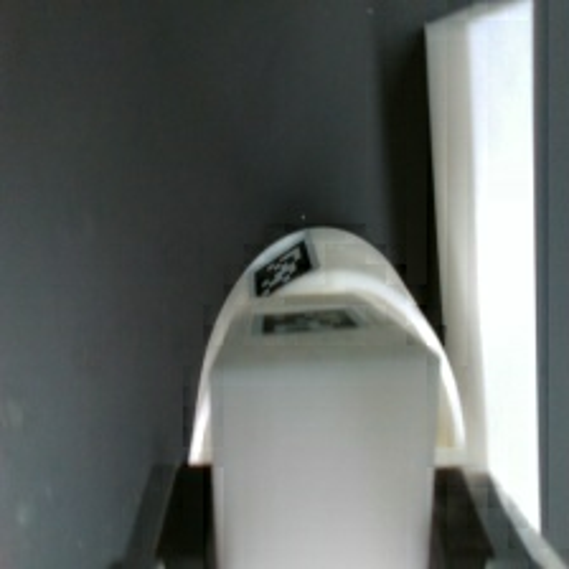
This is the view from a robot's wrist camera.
(1) The white stool leg at [326, 407] — depth? [centimetres] Number only.
Solution: 7.3
(2) Need the closer of the spot at pixel [494, 29] and the spot at pixel [318, 519] to the camera.
Solution: spot at pixel [318, 519]
(3) Figure out whether the spot at pixel [67, 458] or the spot at pixel [87, 133] is nearer the camera.
Solution: spot at pixel [87, 133]
